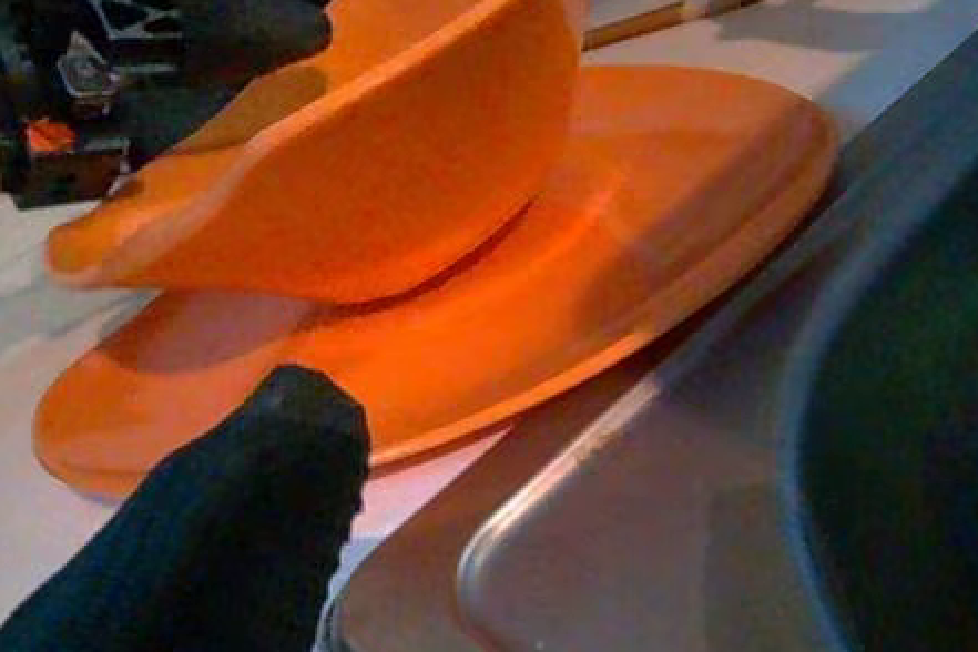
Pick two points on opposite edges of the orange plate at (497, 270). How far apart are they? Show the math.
Real span ≈ 22.3 cm
Endpoints: (89, 489), (811, 103)
Span in the image = √((811 - 89)² + (489 - 103)²) = 819 px
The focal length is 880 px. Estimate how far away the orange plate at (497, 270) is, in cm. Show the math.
Depth = focal length · real span / span in the image = 880 · 22.3 / 819 = 24.0 cm
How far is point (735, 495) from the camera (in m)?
0.158
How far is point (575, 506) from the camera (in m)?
0.168
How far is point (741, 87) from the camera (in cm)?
28.1
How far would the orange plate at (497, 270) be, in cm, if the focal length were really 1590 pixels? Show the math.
Depth = focal length · real span / span in the image = 1590 · 22.3 / 819 = 43.3 cm
